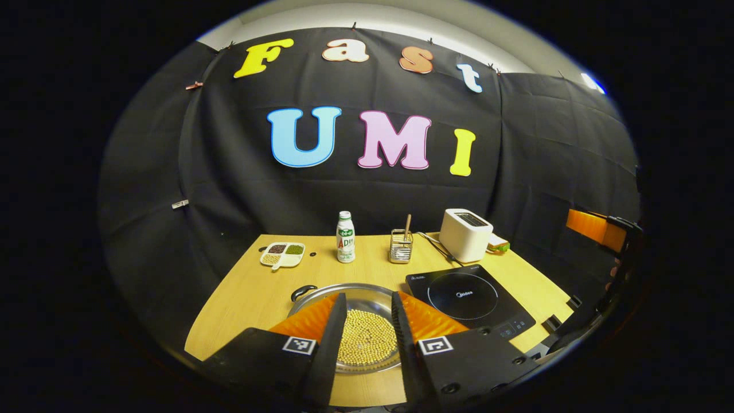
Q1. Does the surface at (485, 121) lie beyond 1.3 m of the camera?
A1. no

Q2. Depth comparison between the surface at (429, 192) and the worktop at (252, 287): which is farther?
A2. the surface at (429, 192)

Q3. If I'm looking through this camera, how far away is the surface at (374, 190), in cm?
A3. ~82.1 cm

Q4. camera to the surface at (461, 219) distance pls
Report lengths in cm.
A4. ~61.6 cm

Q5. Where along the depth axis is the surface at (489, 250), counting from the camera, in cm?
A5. ~63.2 cm

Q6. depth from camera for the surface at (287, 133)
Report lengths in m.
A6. ~0.669 m

